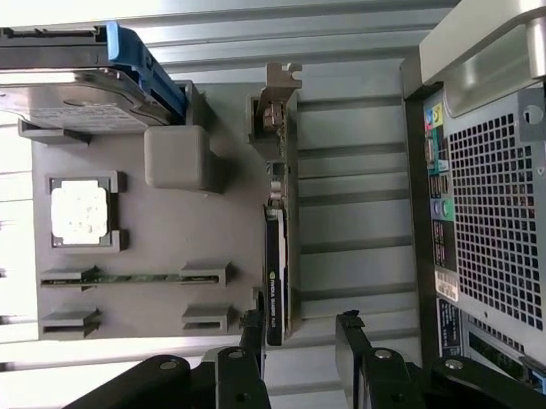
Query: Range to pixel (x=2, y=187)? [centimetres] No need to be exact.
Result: Depth: 33 centimetres.
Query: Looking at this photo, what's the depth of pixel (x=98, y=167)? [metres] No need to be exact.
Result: It's 0.32 metres away.
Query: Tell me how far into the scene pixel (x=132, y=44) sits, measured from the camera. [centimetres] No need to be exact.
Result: Pixel (x=132, y=44) sits about 17 centimetres away.
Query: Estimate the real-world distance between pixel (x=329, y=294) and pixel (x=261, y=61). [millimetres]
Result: My estimate is 204 millimetres.
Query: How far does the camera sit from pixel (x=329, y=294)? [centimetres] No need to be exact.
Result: I'd say 33 centimetres.
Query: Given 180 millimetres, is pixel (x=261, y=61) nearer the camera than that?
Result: No.
